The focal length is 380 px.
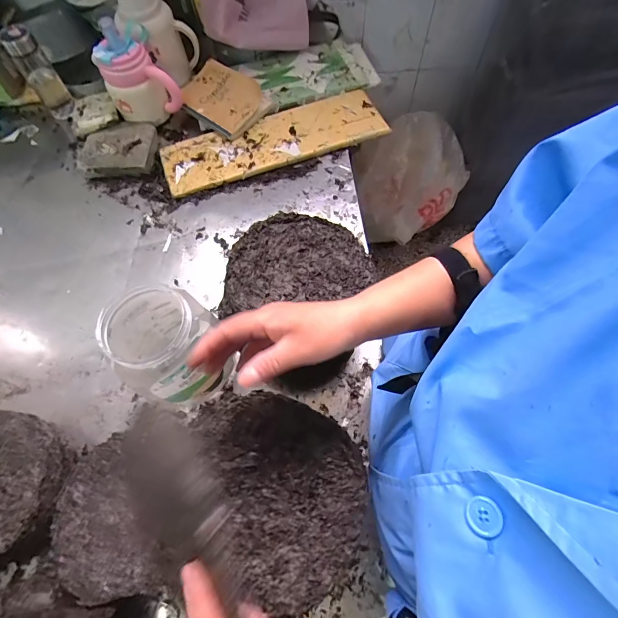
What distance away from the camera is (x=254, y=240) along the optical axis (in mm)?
544

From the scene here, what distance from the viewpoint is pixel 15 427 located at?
0.553m

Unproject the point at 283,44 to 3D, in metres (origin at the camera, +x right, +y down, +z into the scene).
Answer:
(-0.062, -0.641, 0.908)

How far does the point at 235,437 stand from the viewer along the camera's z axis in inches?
15.61

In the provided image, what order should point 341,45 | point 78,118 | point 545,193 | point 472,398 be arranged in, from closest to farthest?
1. point 472,398
2. point 545,193
3. point 78,118
4. point 341,45

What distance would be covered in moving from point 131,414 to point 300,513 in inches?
14.69

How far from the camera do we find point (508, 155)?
1.208 m

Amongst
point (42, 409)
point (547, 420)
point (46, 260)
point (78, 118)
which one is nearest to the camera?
point (547, 420)

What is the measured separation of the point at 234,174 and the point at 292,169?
4.87 inches

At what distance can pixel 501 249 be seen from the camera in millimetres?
313

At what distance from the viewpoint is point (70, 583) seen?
0.488 metres

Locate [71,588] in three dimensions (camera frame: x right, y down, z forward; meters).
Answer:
(-0.295, 0.347, 0.485)

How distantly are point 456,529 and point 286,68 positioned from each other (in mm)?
987

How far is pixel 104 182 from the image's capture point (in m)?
0.814

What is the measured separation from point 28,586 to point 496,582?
0.637 metres

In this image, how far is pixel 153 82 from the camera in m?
0.806

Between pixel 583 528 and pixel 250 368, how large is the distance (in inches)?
8.60

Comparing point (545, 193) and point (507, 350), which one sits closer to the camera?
point (507, 350)

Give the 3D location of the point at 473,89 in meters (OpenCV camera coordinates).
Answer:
(0.471, -0.630, 1.068)

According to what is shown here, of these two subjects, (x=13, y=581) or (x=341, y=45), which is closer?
(x=13, y=581)

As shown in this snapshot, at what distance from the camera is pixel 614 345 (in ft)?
0.595

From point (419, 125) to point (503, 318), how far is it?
103.8 cm

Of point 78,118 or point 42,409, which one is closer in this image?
point 42,409
